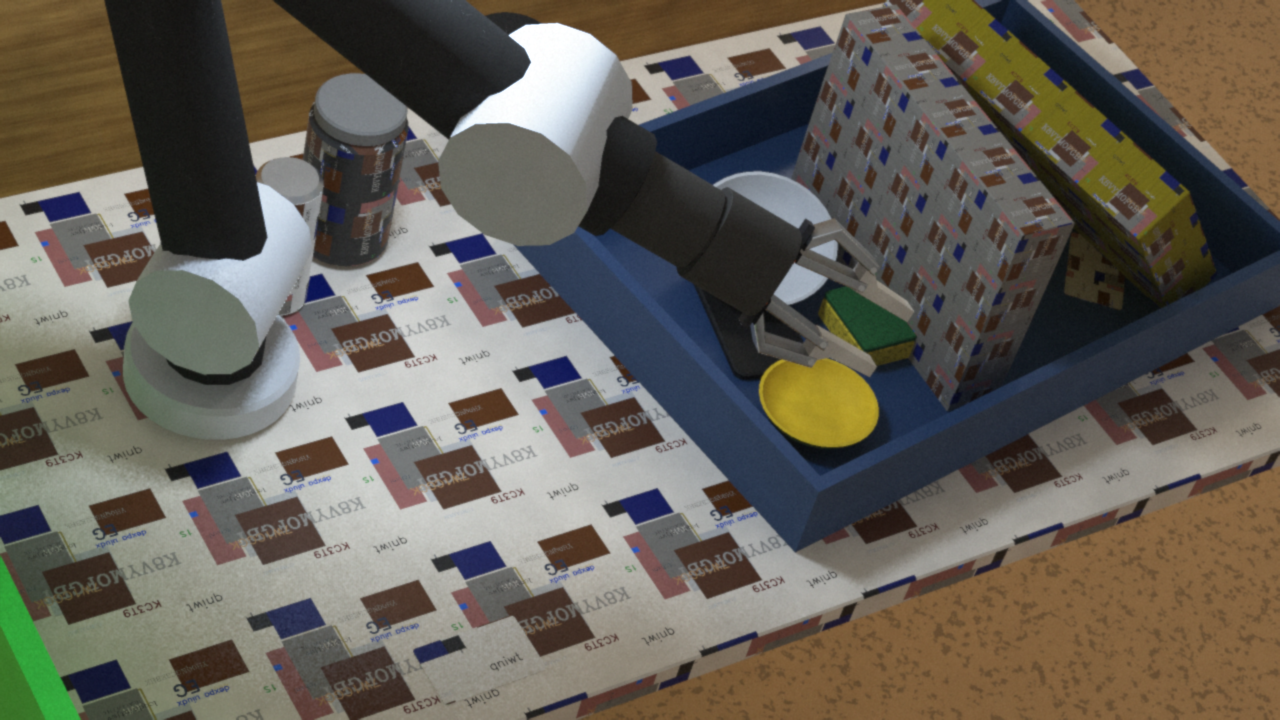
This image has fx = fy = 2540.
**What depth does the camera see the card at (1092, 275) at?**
Somewhere near 2.30 m.

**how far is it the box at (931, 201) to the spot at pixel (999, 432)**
Estimated: 0.20 m.

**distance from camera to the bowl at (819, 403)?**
Looks like 2.11 m.

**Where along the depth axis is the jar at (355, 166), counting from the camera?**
It's roughly 2.03 m from the lens.

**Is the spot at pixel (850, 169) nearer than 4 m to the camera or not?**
yes

